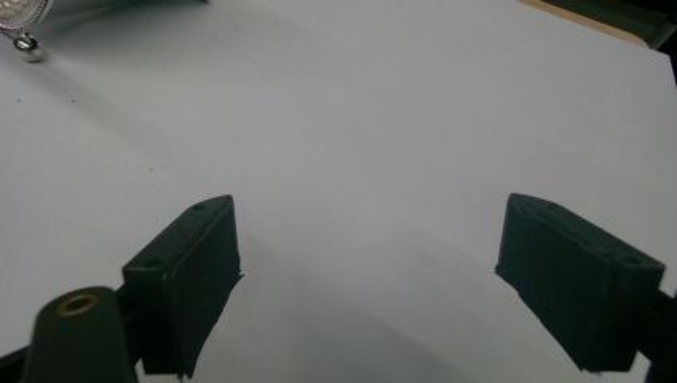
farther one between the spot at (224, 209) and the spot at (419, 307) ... spot at (419, 307)
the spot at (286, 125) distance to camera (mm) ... 184
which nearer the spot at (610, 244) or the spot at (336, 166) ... spot at (610, 244)
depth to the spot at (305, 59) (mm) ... 225
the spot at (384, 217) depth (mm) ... 158
